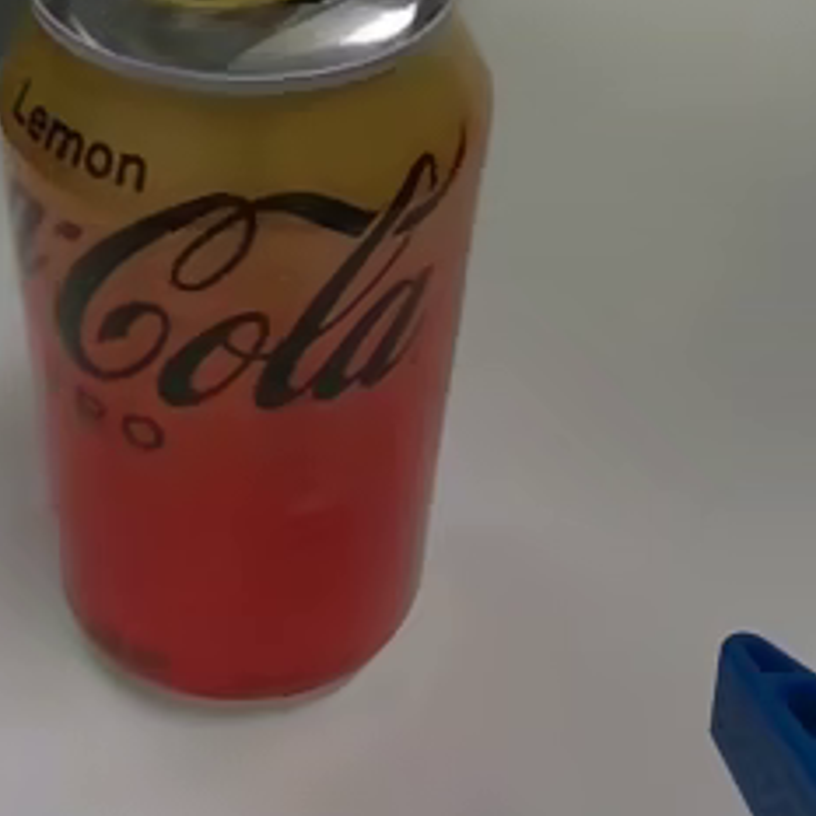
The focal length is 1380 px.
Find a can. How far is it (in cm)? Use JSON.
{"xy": [243, 183], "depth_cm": 16.0}
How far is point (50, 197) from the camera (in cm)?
17.0
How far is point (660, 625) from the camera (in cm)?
24.6
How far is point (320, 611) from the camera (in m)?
0.21
